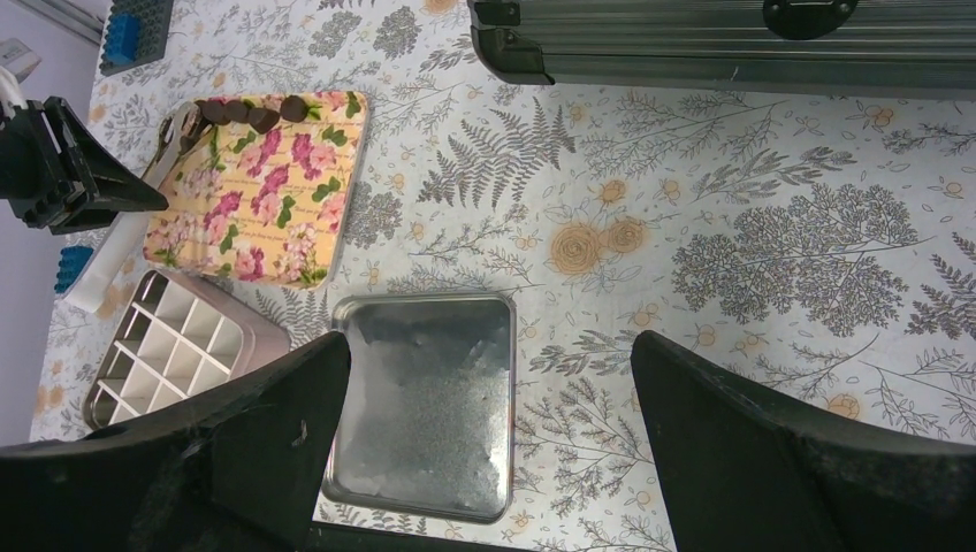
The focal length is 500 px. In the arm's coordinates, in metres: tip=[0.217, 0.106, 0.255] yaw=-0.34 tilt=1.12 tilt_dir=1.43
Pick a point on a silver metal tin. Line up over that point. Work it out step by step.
Silver metal tin: pixel (421, 447)
Where the gripper would land: (621, 369)
Gap right in the image ≈ -0.173 m
Gap up in the image ≈ -0.063 m
Image right, in the arm's axes = (cos(yaw), sin(yaw)) = (cos(-0.34), sin(-0.34)) = (0.943, -0.333)
Image up, in the arm's axes = (-sin(yaw), cos(yaw)) = (0.333, 0.943)
Move = gap right × image right + gap up × image up = -0.173 × (0.943, -0.333) + (-0.063) × (0.333, 0.943) = (-0.184, -0.002) m
New position = tip + move = (0.217, 0.106) + (-0.184, -0.002) = (0.033, 0.104) m
Distance to move = √((-0.184)² + (-0.002)²) = 0.184 m
Lined up before moving (within 0.02 m)? 0.184 ≥ 0.02, so no
